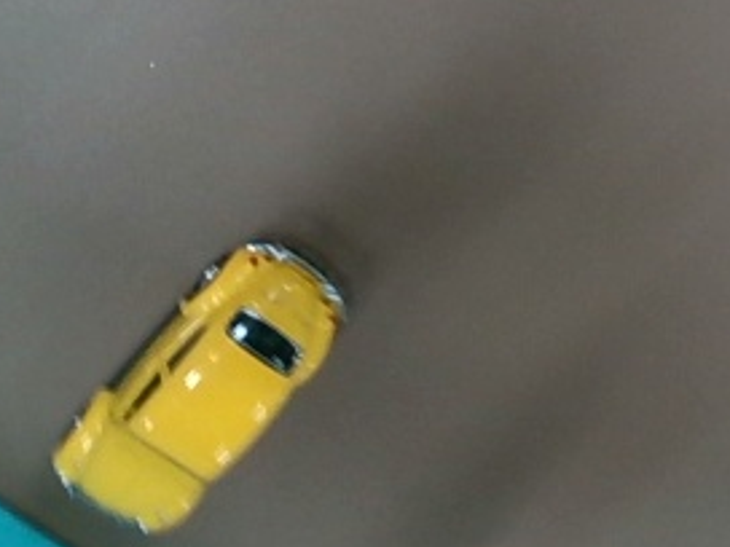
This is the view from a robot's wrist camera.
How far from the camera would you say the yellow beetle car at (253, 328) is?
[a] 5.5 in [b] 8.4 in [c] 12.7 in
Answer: c
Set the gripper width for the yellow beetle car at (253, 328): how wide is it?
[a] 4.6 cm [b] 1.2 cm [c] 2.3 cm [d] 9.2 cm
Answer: a
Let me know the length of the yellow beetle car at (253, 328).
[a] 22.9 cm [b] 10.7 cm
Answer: b
